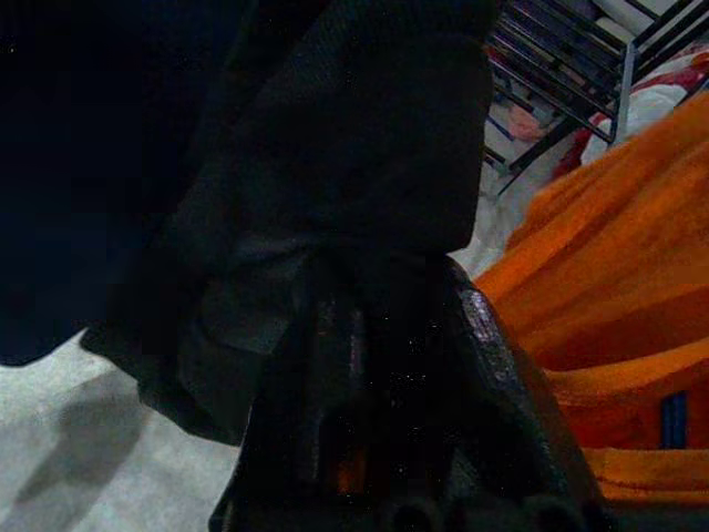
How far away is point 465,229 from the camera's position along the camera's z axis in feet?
0.292

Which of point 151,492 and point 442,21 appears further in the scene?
point 151,492

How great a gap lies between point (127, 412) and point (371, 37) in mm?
758

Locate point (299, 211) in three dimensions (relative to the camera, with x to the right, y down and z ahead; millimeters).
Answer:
(-12, -11, 97)

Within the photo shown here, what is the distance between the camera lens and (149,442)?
0.686m

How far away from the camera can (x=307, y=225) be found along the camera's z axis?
3.79 inches

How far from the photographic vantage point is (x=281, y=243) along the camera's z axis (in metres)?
0.102

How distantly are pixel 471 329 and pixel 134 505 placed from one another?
0.743 m

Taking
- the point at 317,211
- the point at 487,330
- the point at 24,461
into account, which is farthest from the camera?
the point at 24,461

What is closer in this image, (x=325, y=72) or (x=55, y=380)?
(x=325, y=72)

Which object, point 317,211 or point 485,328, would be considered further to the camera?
point 317,211

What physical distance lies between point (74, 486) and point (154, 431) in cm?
11.6

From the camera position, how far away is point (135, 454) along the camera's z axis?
672 millimetres

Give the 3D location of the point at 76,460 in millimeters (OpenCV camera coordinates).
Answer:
(-395, 283, 644)

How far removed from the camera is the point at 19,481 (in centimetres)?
61.2

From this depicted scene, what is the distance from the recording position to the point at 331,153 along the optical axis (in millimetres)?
92

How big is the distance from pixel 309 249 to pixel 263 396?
0.037 m

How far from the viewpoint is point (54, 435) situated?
649mm

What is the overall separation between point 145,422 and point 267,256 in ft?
2.326

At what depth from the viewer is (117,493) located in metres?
0.643

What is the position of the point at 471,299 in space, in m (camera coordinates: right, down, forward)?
(0.019, 0.006, 0.074)

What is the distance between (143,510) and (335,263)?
725 mm

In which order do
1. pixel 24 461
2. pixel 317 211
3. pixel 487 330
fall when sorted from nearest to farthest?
pixel 487 330 < pixel 317 211 < pixel 24 461
